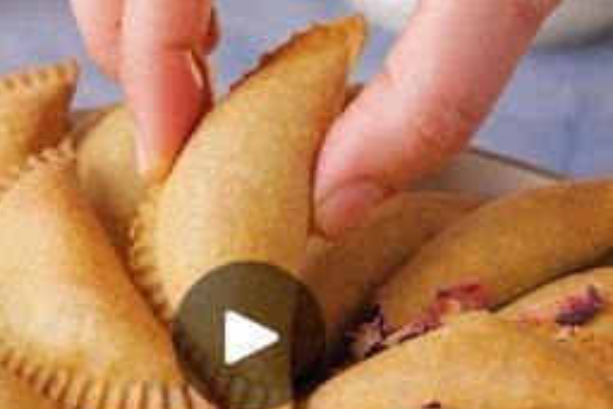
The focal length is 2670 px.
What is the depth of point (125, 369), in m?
0.535
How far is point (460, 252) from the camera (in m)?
0.579
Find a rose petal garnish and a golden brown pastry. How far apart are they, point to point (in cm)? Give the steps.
Rose petal garnish: at (441, 312), depth ~ 56.2 cm
Golden brown pastry: at (247, 178), depth ~ 54.9 cm
Gap in the image plane ~ 4.9 cm
Depth gap = 56.2 - 54.9 = 1.3 cm
Distance = sqrt(gap in the image plane**2 + depth gap**2) = sqrt(4.9**2 + 1.3**2) = 5.1 cm
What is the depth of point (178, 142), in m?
0.564
